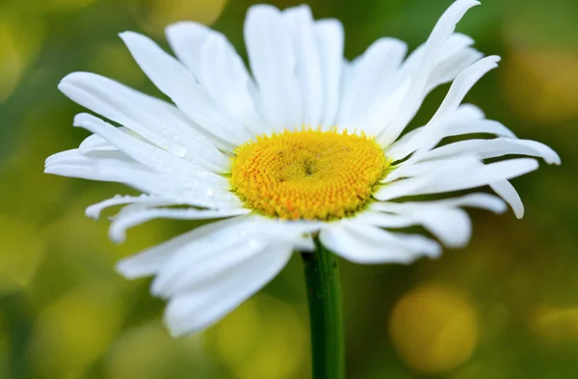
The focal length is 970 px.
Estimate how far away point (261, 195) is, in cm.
11.2
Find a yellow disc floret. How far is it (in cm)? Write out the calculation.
Pixel: (307, 174)
Opposite edges: (230, 177), (386, 168)
Size in pixels = sqrt((386 - 230)^2 + (177 - 168)^2) = 156 px
Real size ≈ 1.9 cm
Distance = focal length * real size / size in pixels = 970 * 1.9 / 156 = 11.8 cm
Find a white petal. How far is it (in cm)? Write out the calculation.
Pixel: (141, 178)
Opposite edges: (48, 159), (239, 202)
Size in pixels = sqrt((239 - 48)^2 + (202 - 159)^2) = 196 px
Real size ≈ 2.1 cm
Distance = focal length * real size / size in pixels = 970 * 2.1 / 196 = 10.4 cm
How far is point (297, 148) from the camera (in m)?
0.125
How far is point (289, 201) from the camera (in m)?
0.109
